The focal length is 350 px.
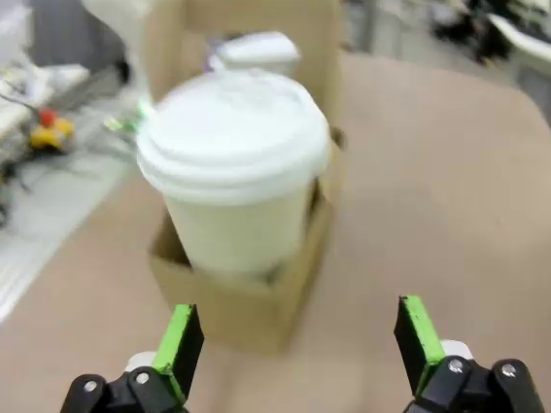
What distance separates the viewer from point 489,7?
120.15 inches

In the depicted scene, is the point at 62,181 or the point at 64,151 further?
the point at 64,151

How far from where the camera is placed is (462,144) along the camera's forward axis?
1.472 feet

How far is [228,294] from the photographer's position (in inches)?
7.75

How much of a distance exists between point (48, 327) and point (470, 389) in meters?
0.312

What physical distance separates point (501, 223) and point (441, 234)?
85mm

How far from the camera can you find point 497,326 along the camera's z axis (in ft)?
0.802

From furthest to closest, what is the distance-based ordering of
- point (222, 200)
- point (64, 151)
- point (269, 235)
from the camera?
point (64, 151), point (269, 235), point (222, 200)

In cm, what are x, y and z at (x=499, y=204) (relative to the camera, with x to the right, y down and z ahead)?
(26.2, -0.4, 35.6)

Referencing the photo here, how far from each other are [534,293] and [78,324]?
41.5 centimetres

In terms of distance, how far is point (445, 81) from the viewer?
2.059 feet

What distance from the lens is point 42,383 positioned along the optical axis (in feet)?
0.700

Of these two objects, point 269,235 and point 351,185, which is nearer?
point 269,235

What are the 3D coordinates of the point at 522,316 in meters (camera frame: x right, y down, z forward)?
(0.219, 0.096, 0.249)

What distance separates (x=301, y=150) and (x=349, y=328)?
166 millimetres

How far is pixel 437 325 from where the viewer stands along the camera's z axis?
0.827ft

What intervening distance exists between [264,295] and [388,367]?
0.119 meters

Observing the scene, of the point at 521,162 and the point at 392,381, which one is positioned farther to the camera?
the point at 521,162

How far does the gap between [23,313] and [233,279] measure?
23.0cm

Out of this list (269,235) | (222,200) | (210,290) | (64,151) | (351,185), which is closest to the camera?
(222,200)

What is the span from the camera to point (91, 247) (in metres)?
0.321

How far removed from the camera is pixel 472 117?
511mm

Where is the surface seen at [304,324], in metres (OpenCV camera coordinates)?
(0.022, 0.090, 0.259)
